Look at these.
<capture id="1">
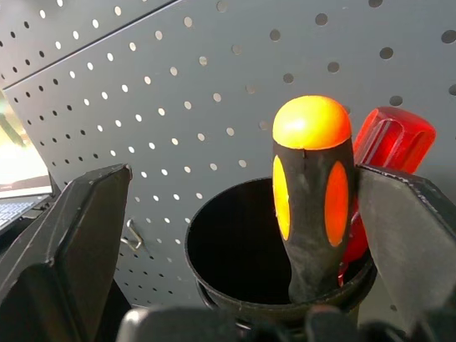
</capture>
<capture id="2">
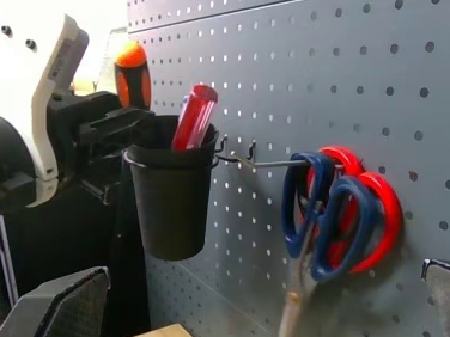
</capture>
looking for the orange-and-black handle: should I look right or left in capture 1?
right
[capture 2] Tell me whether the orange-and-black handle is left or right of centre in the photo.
left
